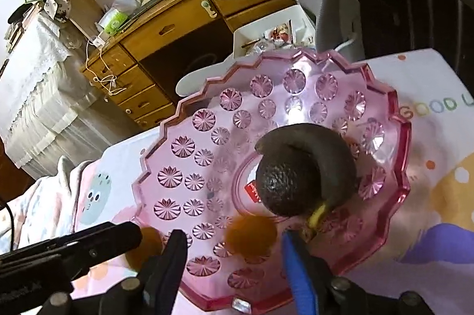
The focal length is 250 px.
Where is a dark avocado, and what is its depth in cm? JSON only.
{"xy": [286, 172], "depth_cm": 20.4}
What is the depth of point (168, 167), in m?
0.29
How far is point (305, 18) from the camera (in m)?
0.64
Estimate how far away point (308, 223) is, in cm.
18.8
